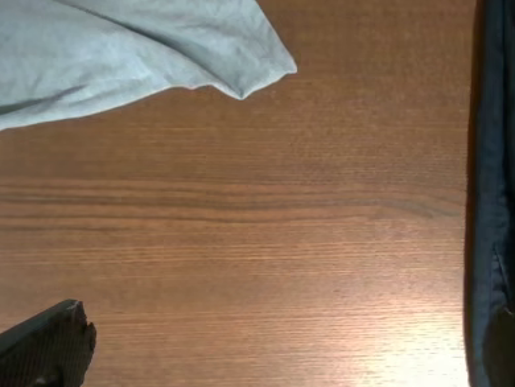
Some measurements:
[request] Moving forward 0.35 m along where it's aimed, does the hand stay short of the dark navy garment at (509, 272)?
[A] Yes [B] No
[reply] [B] No
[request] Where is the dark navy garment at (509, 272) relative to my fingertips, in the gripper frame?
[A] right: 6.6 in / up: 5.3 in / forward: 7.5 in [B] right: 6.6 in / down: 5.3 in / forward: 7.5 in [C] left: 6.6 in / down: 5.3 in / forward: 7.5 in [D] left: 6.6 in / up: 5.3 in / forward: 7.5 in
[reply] [B] right: 6.6 in / down: 5.3 in / forward: 7.5 in
